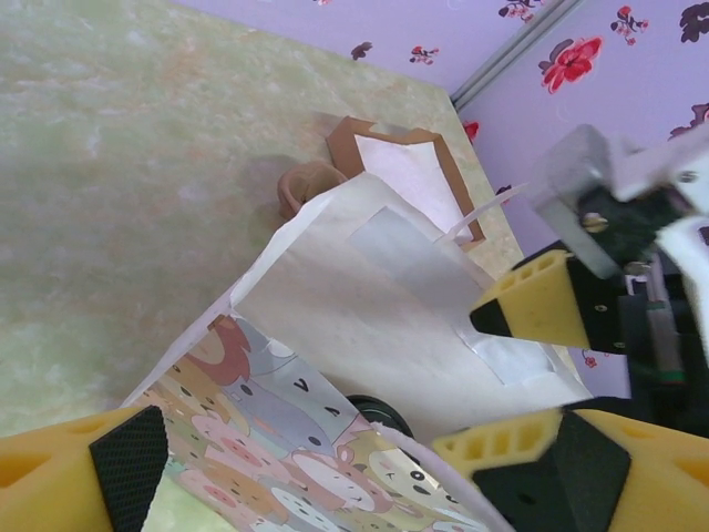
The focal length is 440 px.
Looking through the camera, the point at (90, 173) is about 421 mm away.
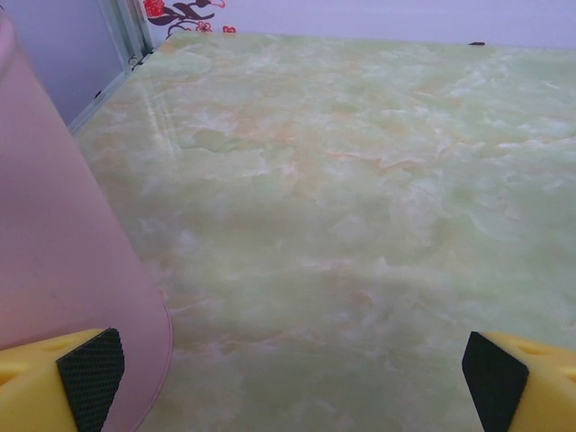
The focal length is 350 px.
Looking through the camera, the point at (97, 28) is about 395 mm away.
